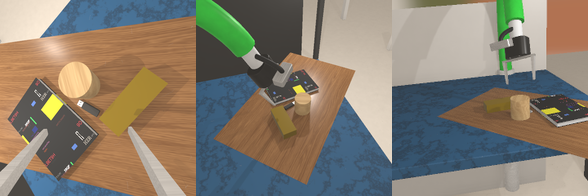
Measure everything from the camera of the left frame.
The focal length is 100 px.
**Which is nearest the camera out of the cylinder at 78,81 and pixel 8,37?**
Closer: the cylinder at 78,81

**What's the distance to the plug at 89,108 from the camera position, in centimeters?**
Roughly 19.9 centimeters from the viewpoint.

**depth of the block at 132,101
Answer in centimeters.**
16.1 centimeters, roughly.

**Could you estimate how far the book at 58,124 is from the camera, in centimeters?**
It's about 20.7 centimeters away.

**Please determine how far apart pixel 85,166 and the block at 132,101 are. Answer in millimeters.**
170 millimeters

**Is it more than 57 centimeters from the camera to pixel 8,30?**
yep

